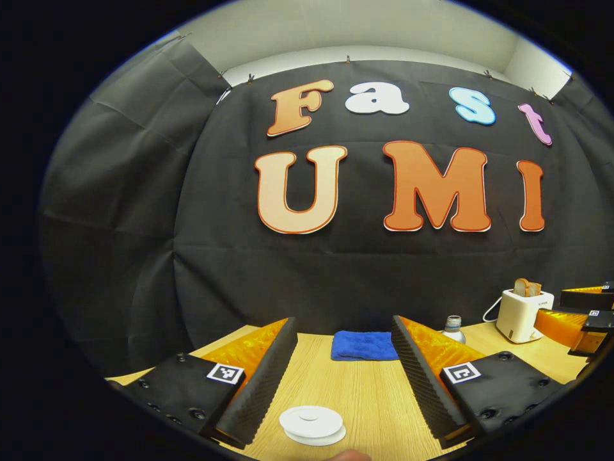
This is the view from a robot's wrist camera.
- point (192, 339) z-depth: 65.2 cm
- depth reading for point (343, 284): 58.3 cm
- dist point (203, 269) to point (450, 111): 114.2 cm
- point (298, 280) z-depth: 61.9 cm
